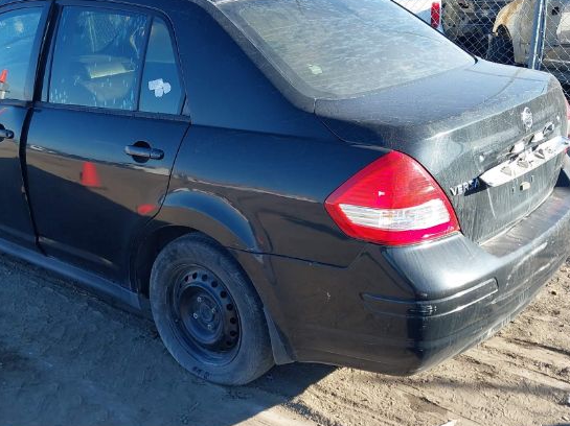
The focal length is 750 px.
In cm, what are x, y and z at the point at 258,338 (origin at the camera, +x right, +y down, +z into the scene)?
(-11, 52, 310)

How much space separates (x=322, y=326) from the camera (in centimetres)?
284

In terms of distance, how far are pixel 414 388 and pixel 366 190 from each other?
116cm

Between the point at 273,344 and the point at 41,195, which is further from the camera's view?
the point at 41,195

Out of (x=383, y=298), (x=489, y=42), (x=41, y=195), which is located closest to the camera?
(x=383, y=298)

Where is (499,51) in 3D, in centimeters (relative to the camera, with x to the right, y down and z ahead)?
(304, -230, 1079)

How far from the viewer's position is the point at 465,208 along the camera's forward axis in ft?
9.27

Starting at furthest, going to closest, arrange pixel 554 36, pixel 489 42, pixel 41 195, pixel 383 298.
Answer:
1. pixel 489 42
2. pixel 554 36
3. pixel 41 195
4. pixel 383 298

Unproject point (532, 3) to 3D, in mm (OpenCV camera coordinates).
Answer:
(2900, -2462, 8922)

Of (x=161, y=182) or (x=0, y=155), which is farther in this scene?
(x=0, y=155)

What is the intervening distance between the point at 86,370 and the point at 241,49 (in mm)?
1691

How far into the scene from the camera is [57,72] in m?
3.74

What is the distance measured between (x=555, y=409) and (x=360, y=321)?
3.38 ft

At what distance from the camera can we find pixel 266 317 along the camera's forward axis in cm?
304

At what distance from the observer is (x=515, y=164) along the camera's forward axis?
3.12 metres

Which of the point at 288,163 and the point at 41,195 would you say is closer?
the point at 288,163

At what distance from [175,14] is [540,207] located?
184 centimetres

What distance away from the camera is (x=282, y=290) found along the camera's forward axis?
2.88 m

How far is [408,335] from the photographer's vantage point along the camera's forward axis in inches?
105

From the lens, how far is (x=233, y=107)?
118 inches

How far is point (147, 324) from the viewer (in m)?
3.94

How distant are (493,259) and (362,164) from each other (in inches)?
25.9

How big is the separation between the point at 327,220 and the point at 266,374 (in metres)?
1.12
